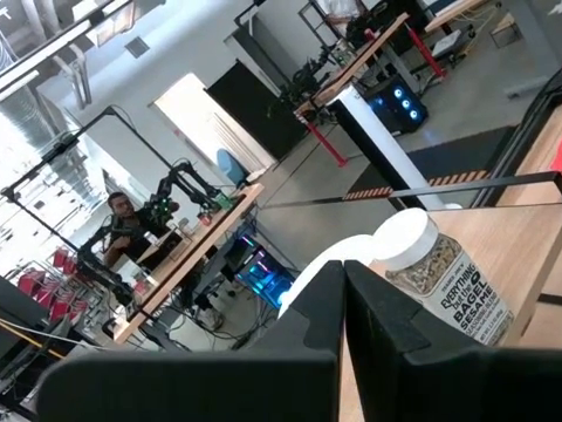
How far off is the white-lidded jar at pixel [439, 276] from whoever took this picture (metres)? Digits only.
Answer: 0.224
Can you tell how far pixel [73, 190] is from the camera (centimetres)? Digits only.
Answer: 366.4
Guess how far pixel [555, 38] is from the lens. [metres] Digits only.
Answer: 2.278
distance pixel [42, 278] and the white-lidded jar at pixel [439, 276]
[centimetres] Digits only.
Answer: 362.7
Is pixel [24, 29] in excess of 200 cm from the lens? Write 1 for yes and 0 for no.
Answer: 1
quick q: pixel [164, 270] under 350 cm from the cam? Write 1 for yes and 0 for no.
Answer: 1
